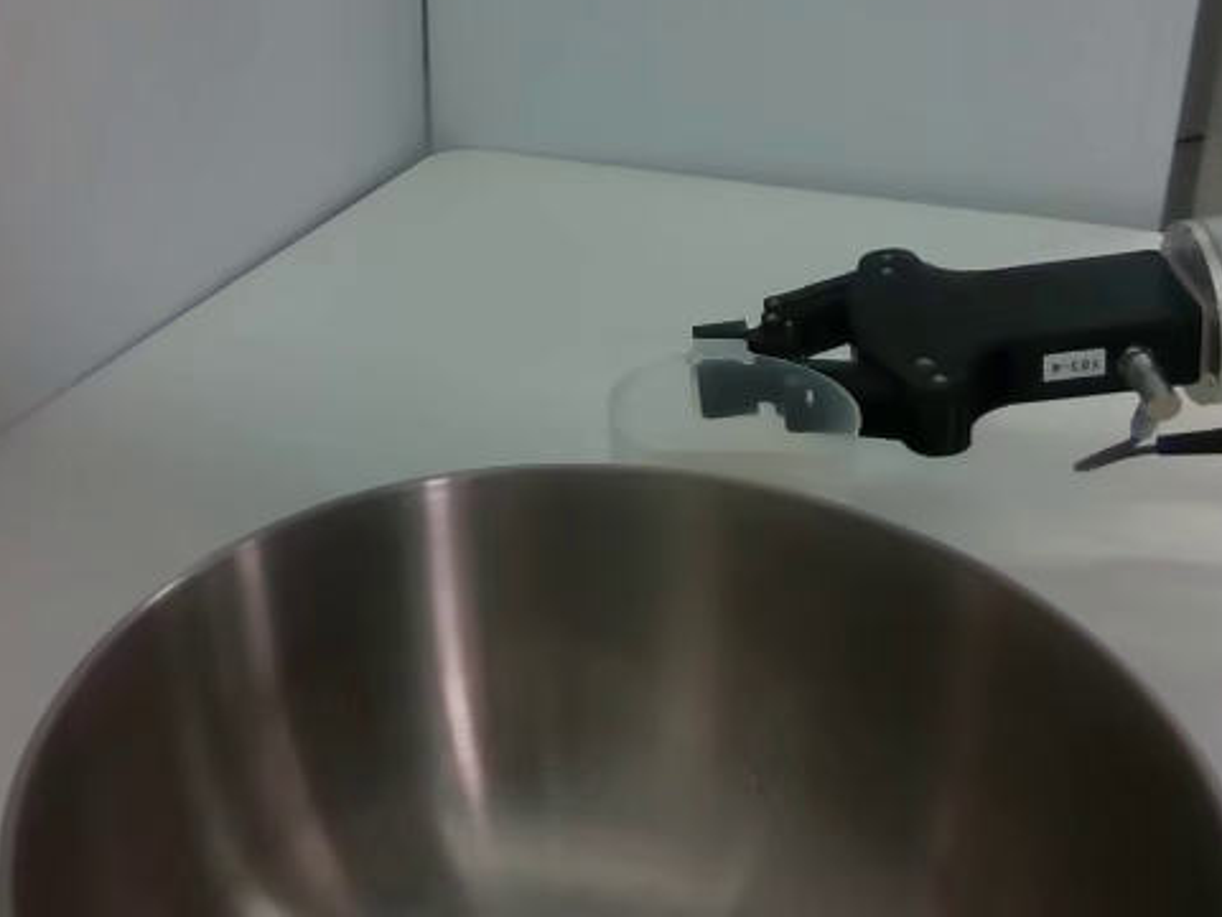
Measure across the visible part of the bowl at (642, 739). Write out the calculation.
True span ≈ 21.4 cm
Edges: (62, 691), (1144, 691)
Apparent span = 1144 − 62 = 1082 px
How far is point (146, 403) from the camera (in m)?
0.628
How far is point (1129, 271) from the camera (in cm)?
47.5
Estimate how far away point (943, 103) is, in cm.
79.2
